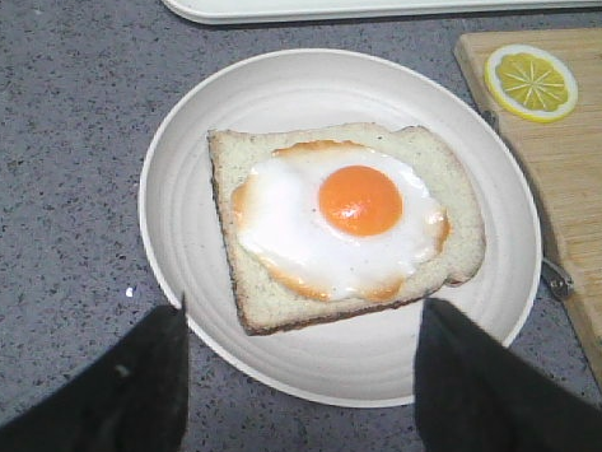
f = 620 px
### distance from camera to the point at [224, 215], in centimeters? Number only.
29.7

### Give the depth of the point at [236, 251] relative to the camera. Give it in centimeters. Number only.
29.0

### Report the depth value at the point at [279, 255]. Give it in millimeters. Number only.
286

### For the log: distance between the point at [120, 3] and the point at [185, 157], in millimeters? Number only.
126

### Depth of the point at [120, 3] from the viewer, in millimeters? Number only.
376

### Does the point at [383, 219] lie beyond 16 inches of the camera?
no

